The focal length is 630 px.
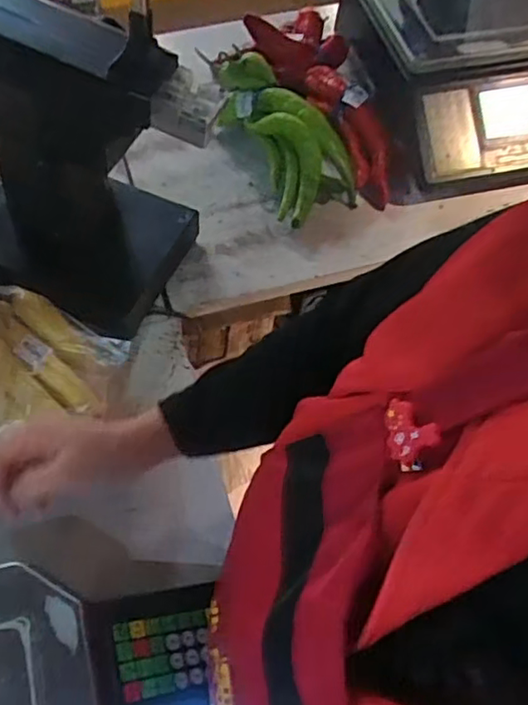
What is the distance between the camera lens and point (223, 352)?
1.15m

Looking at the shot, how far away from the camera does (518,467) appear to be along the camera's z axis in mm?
242

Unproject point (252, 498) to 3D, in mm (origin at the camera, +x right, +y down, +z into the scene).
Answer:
(-8, 99, 423)

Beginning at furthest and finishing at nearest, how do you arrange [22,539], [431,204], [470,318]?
1. [431,204]
2. [22,539]
3. [470,318]

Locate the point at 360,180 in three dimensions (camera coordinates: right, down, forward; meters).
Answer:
(0.148, -0.266, 0.995)

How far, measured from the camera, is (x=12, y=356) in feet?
2.40

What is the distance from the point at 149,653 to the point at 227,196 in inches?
26.26

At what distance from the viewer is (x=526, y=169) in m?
0.96

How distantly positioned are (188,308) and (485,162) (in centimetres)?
47.5

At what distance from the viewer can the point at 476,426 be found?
0.897ft

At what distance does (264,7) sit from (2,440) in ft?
7.31

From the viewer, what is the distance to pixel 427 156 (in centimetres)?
96.6

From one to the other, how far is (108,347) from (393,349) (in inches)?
20.34

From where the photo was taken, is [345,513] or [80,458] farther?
[80,458]

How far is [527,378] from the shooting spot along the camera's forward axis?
0.27 meters

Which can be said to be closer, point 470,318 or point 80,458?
point 470,318

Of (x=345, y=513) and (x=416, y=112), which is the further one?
(x=416, y=112)

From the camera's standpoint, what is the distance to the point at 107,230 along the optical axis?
0.84 metres

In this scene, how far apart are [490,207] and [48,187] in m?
0.64

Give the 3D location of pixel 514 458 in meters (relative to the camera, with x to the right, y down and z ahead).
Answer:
(0.095, 0.040, 0.247)

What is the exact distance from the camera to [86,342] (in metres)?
0.76

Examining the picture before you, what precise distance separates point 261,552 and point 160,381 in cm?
45.9

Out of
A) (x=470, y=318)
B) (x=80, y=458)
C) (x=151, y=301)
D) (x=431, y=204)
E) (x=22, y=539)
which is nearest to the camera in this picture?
(x=470, y=318)
